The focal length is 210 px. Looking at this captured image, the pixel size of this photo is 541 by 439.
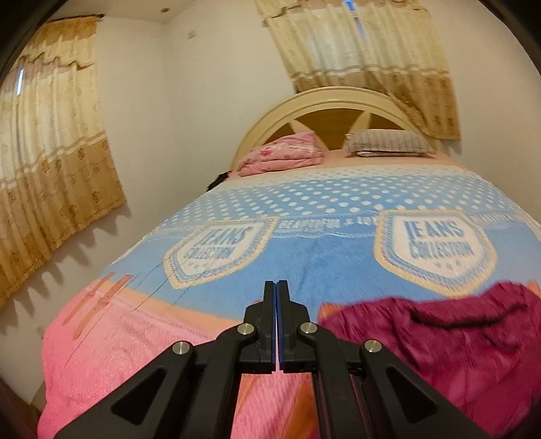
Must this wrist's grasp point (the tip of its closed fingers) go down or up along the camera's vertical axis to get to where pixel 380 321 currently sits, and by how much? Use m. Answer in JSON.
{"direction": "down", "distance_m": 0.077}

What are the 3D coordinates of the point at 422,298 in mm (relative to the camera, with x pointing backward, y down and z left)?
(-255, 105, -237)

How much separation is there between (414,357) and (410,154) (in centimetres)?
130.2

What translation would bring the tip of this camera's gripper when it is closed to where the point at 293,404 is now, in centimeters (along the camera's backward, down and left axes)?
(-5.0, 16.6, -2.4)

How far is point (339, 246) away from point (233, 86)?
70.43 inches

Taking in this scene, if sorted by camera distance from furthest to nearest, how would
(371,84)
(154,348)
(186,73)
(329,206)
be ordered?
1. (186,73)
2. (371,84)
3. (329,206)
4. (154,348)

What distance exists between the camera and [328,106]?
1350 mm

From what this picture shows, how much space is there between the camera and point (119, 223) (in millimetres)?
1273

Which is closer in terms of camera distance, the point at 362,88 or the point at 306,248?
the point at 306,248

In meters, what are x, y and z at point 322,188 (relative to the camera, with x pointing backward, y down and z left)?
(-0.792, -0.170, -0.193)

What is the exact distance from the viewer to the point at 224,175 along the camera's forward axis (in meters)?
1.83

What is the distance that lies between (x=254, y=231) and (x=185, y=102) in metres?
1.94

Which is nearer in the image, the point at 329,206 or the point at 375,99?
the point at 329,206

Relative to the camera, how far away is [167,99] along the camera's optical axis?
5.250 ft

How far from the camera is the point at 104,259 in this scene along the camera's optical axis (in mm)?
1146

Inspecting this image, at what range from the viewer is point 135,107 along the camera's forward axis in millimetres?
1271

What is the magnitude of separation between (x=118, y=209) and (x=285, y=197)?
4.324 feet

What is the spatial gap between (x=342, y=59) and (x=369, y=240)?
1563 mm

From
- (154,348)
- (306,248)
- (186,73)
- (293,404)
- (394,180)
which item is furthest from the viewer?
(186,73)

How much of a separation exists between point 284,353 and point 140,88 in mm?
2183

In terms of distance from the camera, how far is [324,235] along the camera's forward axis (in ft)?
1.59

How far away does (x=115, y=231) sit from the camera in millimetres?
1245

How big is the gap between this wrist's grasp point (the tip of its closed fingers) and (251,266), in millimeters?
315

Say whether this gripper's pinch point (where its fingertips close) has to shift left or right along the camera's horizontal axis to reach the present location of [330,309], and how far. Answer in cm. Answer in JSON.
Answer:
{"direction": "right", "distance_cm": 8.8}

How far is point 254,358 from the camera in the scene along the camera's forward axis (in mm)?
63

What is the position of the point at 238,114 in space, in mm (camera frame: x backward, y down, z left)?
(-1640, -1051, 311)
